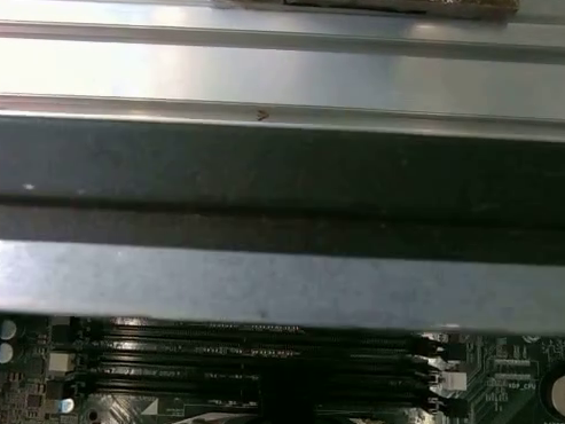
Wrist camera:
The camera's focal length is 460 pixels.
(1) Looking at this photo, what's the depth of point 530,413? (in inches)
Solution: ~7.4in
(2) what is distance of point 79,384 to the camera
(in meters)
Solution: ~0.170m
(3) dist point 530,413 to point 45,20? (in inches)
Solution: ~11.5in
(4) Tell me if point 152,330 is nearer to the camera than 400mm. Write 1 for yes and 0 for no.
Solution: 1
